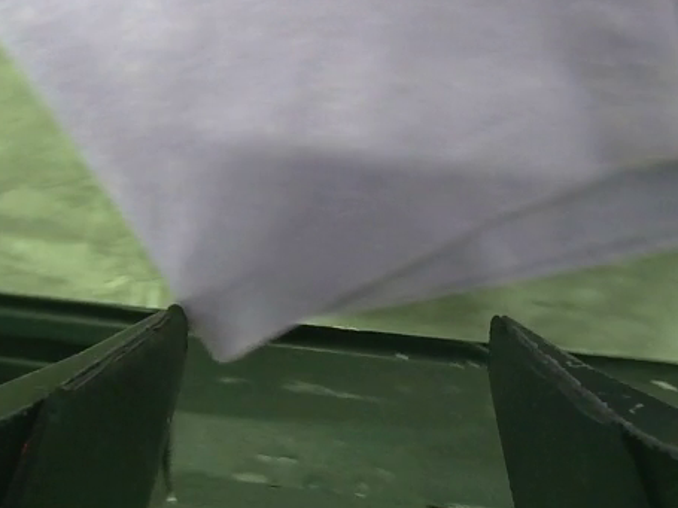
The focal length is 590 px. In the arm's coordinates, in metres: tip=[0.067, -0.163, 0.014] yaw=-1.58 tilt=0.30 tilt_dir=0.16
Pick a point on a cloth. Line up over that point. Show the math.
Cloth: pixel (339, 103)
Spot straight below the gripper: (339, 301)
Gap right in the image ~ 0.000 m
Gap up in the image ~ 0.055 m
Image right, in the arm's axes = (cos(yaw), sin(yaw)) = (cos(-1.58), sin(-1.58)) = (-0.009, -1.000)
Image up, in the arm's axes = (-sin(yaw), cos(yaw)) = (1.000, -0.009)
Move = gap right * image right + gap up * image up = 0.000 * (-0.009, -1.000) + 0.055 * (1.000, -0.009) = (0.055, 0.000) m
New position = tip + move = (0.067, -0.163) + (0.055, 0.000) = (0.122, -0.163) m
Length of the move = sqrt(0.055**2 + 0.000**2) = 0.055 m
Lined up before the move (within 0.02 m)? 0.055 >= 0.02, so no
